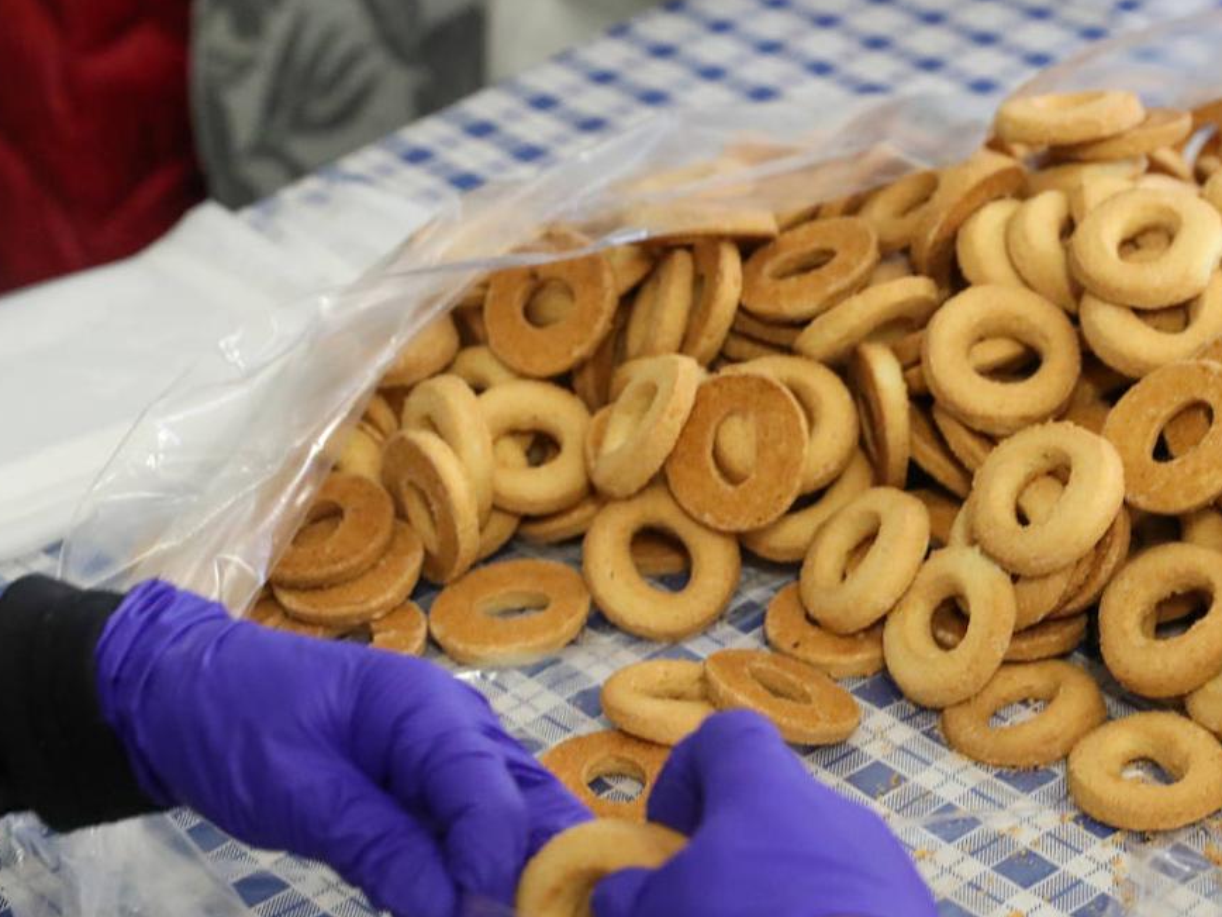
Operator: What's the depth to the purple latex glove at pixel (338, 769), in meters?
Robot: Its depth is about 1.002 m.
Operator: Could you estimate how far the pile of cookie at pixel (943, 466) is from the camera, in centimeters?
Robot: 124.8 cm or so.
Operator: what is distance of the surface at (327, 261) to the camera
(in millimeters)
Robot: About 1455 mm from the camera.
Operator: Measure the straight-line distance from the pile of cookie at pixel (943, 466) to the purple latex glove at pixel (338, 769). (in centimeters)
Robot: approx 33.2 cm
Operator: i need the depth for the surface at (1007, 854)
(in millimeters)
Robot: 1133 mm or so.
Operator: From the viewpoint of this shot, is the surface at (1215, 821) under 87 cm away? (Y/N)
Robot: N
